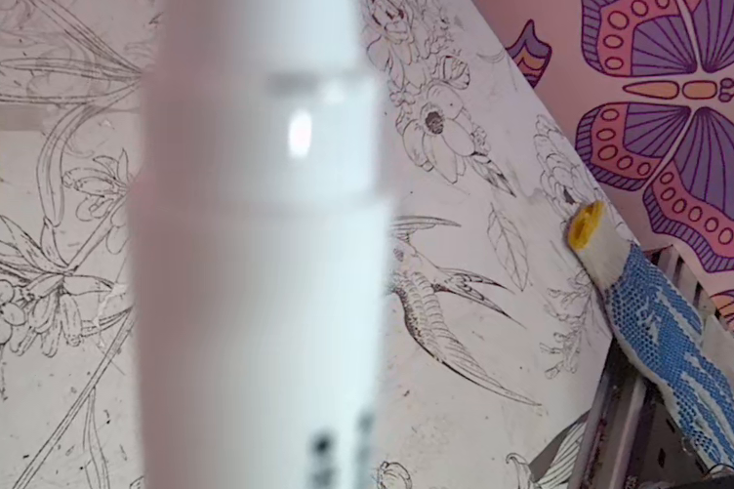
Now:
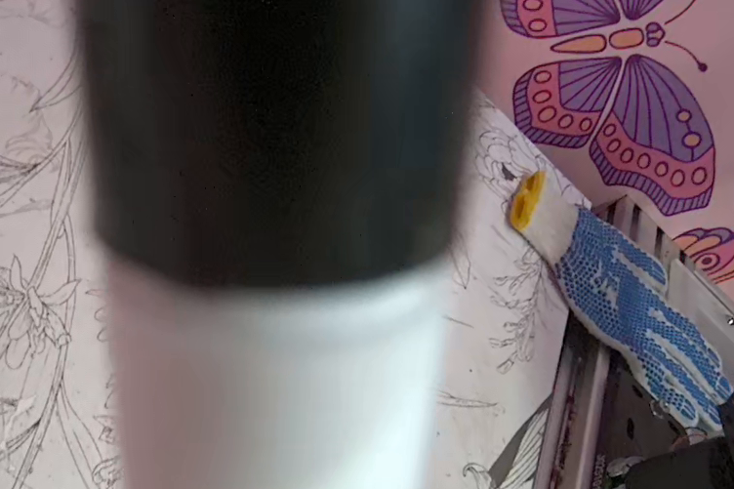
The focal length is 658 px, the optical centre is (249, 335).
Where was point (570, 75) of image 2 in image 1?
[638, 117]
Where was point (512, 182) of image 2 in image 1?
[572, 205]
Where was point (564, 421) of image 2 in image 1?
[596, 441]
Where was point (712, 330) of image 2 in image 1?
out of view
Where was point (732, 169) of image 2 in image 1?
out of view
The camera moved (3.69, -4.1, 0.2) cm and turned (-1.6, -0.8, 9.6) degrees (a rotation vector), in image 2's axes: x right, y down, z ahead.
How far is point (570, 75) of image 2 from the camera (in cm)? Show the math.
Match in image 1: (638, 117)
Lens distortion: small, but non-square pixels can throw off triangulation
Estimated depth ~ 55.0 cm
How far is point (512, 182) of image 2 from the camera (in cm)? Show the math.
Match in image 1: (572, 205)
Lens distortion: small, but non-square pixels can throw off triangulation
Estimated depth ~ 50.6 cm
